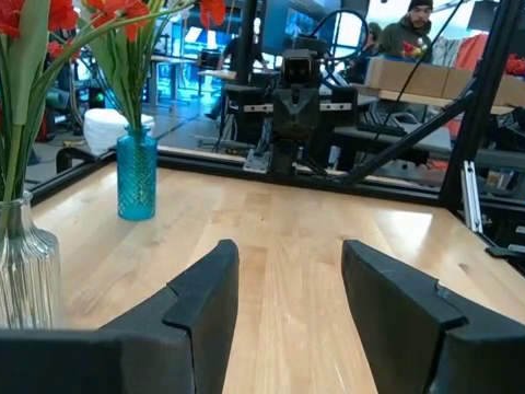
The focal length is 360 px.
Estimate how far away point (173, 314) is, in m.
0.062
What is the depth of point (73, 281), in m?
0.368
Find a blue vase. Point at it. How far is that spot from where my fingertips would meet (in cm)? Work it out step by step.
Where the fingertips would meet: at (291, 263), depth ≈ 11.0 cm
Blue vase: at (138, 152), depth ≈ 48.8 cm
Forward = object depth − fingertip depth = 48.8 − 11.0 = 37.8 cm
Right of the fingertips ≈ -17.7 cm
Down from the fingertips ≈ -8.6 cm
Distance = √(forward² + right² + down²) = √(37.8² + (-17.7)² + (-8.6)²) = 42.6 cm
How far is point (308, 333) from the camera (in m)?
0.340
